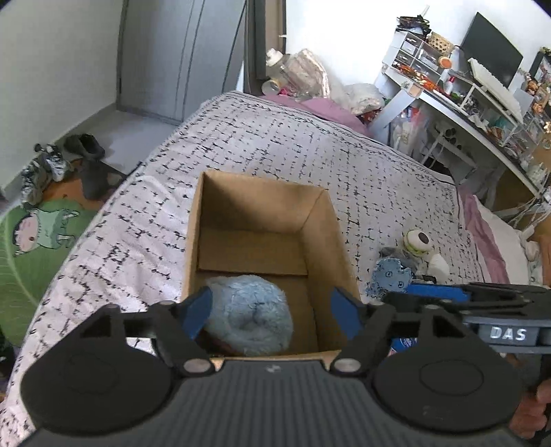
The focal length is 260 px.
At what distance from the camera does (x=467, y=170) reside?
3.233 feet

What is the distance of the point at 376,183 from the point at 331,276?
1.175 ft

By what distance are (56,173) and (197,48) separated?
90.7 centimetres

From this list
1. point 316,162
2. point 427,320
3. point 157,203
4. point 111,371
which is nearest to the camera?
point 111,371

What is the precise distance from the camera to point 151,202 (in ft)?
1.120

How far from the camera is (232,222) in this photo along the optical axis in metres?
0.345

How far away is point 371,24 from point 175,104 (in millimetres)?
1117

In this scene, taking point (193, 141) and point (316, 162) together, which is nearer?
point (193, 141)

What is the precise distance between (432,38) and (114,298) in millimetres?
1276

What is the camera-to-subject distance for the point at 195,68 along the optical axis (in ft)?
3.645

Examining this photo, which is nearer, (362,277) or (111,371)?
(111,371)

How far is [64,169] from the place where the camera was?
0.818 m

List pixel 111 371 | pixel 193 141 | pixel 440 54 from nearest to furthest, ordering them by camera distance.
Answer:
pixel 111 371 → pixel 193 141 → pixel 440 54

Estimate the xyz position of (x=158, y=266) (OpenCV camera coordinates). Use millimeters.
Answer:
(-139, 46, 291)

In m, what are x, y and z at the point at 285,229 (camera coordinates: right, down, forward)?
(0.019, 0.000, 0.366)

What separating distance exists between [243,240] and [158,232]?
0.117 m

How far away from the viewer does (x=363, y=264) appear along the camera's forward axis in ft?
1.229

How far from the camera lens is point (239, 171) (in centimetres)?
44.8

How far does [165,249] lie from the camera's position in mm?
309

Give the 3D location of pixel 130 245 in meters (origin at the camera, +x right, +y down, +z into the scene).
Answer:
(-0.180, 0.020, 0.290)

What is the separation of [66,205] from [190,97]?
2.833 ft

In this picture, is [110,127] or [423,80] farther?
[110,127]

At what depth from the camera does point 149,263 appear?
0.288 metres
